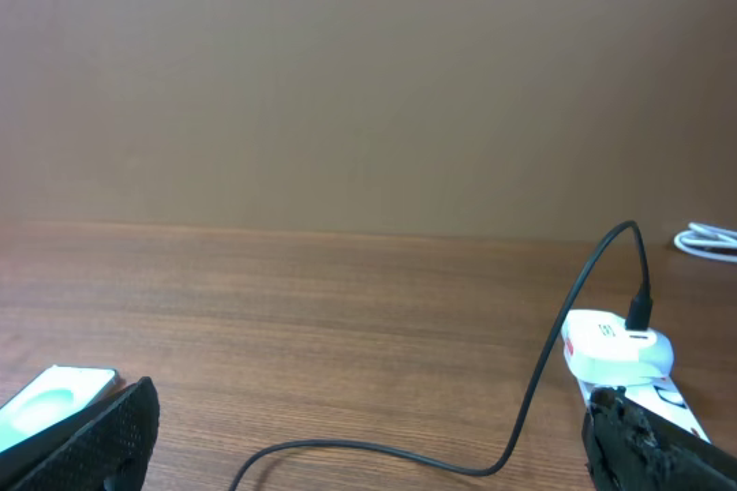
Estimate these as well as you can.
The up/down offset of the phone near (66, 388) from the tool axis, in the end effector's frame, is 183 mm down.
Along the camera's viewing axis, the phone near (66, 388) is 357 mm out.
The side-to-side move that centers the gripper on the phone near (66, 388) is 250 mm left.
